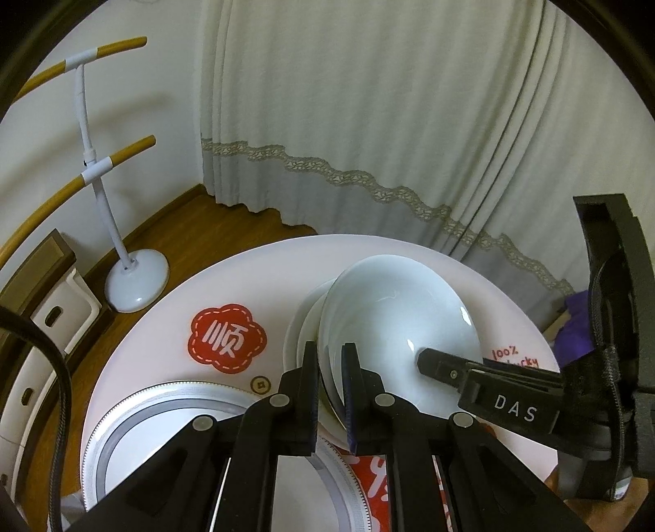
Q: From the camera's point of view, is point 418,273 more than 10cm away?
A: yes
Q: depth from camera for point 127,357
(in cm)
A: Relative to the camera, point 127,357 sits at a depth of 20.0cm.
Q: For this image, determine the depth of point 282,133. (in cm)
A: The distance from the camera to point 282,133 is 104.6cm.
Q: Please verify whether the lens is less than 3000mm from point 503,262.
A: yes
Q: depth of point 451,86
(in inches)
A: Point 451,86 has a depth from the camera of 25.1in.
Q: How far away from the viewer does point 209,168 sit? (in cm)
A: The range from the camera to point 209,168 is 135.4cm.
